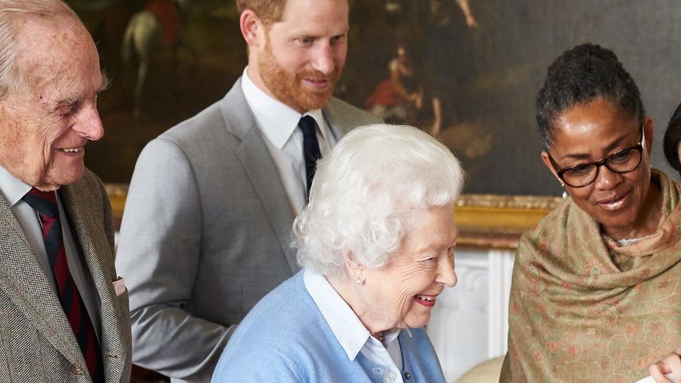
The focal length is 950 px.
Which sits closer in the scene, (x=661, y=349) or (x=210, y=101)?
(x=661, y=349)

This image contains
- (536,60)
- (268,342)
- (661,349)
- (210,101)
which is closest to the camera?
(268,342)

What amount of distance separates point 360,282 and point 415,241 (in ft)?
0.58

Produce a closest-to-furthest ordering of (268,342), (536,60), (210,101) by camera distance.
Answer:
(268,342) → (536,60) → (210,101)

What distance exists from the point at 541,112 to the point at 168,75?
114 inches

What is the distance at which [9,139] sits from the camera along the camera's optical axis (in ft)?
7.21

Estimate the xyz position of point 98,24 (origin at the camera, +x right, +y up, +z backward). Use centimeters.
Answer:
(-136, 94, -548)

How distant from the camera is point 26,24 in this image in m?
2.17

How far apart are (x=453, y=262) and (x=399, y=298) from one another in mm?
169

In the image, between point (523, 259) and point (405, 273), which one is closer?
point (405, 273)

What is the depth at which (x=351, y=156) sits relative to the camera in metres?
2.26

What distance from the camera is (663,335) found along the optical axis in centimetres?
279

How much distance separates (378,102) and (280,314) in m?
2.69

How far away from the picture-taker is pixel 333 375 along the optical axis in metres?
2.16

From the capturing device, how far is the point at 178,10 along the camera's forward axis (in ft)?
17.3

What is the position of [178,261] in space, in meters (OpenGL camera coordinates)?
(-0.49, -0.21, -2.92)

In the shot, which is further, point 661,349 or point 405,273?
point 661,349

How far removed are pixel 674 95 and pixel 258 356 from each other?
2.73m

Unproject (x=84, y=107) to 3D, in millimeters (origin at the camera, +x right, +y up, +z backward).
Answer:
(-602, 197, -2276)

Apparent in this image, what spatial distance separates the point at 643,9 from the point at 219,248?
226cm

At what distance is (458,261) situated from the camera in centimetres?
479

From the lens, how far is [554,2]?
4.32 metres

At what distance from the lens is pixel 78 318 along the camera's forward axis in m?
2.33
